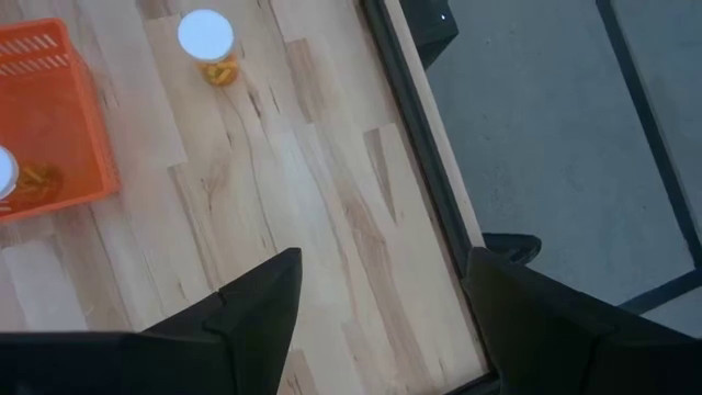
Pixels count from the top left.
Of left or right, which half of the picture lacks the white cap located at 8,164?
Right.
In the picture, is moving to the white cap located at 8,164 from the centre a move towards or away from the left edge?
Towards.
